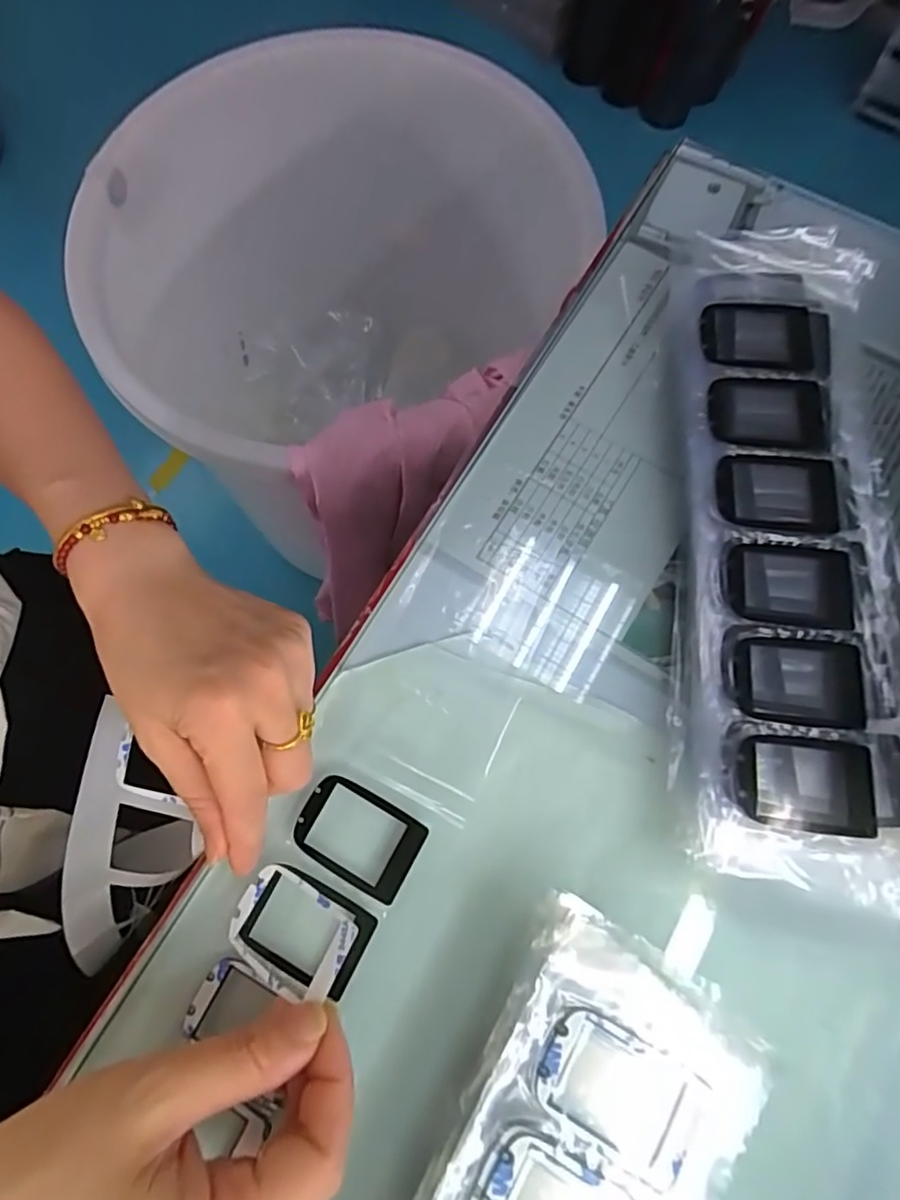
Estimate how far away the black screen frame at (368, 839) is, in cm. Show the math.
Edge pixels: (303, 806), (410, 868)
Actual span ≈ 5.3 cm
Span in the image = √((410 - 303)² + (868 - 806)²) = 124 px
Focal length ≈ 620 px
Depth = focal length · actual span / span in the image = 620 · 5.3 / 124 = 26.5 cm
